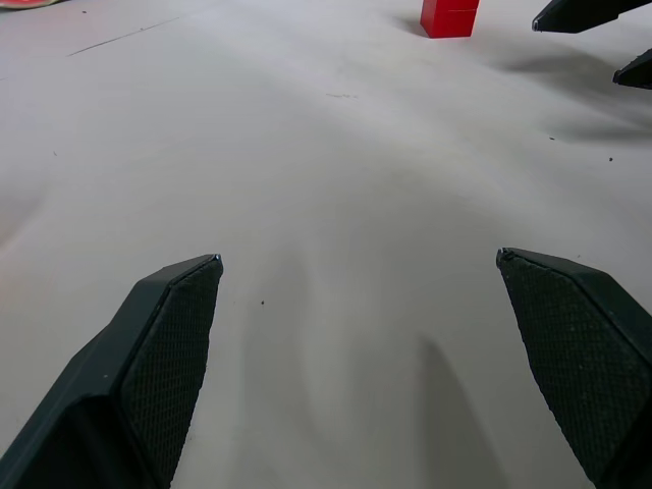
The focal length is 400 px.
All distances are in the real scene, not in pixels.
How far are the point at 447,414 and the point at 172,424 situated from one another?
75mm

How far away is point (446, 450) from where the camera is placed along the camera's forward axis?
104mm

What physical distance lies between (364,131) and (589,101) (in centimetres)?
13.4

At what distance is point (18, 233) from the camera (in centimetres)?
16.0

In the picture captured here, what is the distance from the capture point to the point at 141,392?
0.060 m

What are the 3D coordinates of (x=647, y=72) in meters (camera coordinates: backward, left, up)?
(-0.170, -0.138, 0.075)

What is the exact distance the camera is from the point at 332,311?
0.135m

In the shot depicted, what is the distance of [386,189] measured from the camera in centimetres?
17.4

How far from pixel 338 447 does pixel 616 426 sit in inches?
2.64

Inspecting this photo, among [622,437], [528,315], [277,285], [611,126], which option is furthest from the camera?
[611,126]

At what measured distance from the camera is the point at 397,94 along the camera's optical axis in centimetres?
23.2

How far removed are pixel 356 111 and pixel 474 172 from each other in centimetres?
7.5

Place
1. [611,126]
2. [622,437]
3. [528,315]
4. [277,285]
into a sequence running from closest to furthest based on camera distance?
[622,437], [528,315], [277,285], [611,126]

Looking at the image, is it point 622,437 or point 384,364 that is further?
point 384,364

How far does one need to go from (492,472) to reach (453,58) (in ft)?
0.823

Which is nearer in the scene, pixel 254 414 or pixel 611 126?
pixel 254 414

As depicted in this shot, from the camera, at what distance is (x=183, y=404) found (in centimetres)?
7.5

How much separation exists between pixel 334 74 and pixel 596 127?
149 millimetres

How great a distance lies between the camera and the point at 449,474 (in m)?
0.101

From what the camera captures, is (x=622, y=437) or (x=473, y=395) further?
(x=473, y=395)

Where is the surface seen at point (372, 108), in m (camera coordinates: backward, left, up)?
(-0.221, -0.026, 0.076)

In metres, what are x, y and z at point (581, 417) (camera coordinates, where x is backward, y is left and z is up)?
(-0.069, -0.045, -0.030)

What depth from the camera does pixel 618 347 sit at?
2.40 inches
